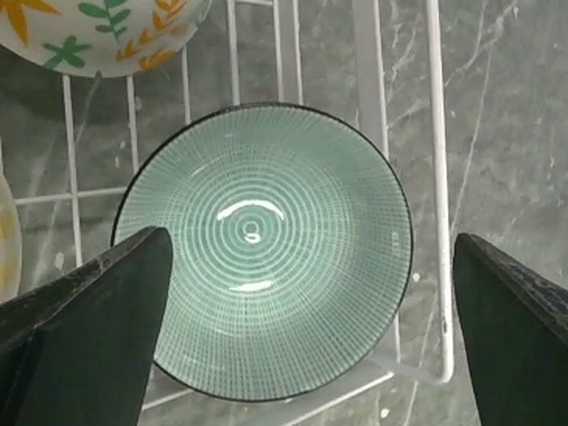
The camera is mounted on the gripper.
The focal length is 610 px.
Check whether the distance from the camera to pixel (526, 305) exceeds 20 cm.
nope
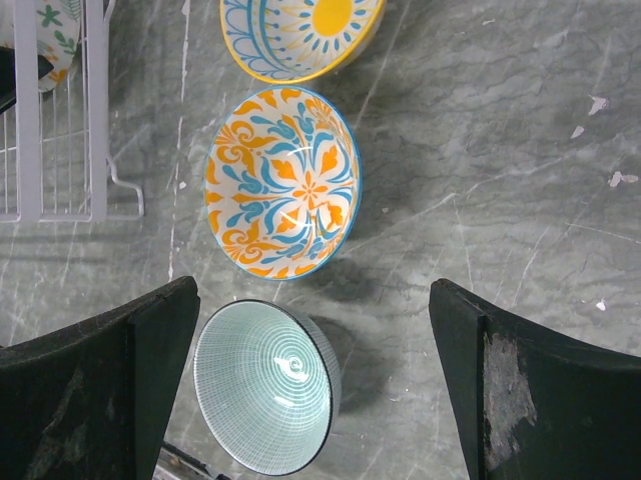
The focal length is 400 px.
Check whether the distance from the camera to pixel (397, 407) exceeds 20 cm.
yep
